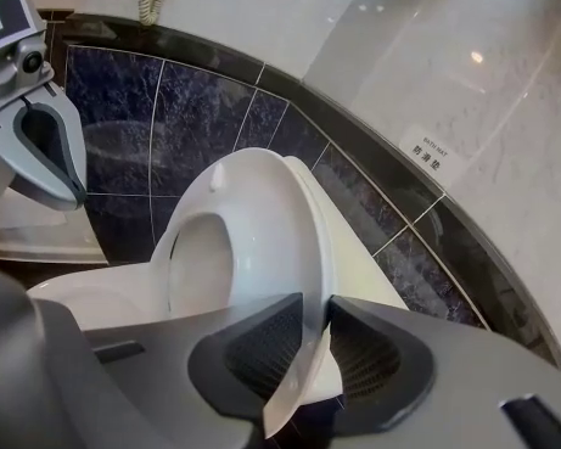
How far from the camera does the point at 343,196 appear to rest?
1.070ft

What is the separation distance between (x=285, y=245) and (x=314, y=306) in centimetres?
4.4

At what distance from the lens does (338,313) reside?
0.311 ft

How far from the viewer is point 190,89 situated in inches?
14.19

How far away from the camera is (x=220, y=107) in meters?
0.423

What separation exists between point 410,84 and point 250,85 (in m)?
0.376

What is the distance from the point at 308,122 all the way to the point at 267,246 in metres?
0.381

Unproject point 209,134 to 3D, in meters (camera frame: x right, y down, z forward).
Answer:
(-0.204, -0.244, 0.474)

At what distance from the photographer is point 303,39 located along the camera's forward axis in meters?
0.323

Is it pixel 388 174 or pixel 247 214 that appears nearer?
pixel 247 214

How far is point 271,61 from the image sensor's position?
14.08 inches

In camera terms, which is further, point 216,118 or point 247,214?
point 216,118

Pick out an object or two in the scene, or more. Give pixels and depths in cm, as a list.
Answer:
- seat [250,229]: 14.5 cm

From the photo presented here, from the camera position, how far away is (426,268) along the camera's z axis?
204mm

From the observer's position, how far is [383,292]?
0.714ft

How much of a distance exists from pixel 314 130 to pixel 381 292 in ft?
1.177

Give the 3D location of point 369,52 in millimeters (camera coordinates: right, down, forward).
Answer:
(157, -332, 237)

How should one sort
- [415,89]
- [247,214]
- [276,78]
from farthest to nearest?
[276,78], [415,89], [247,214]
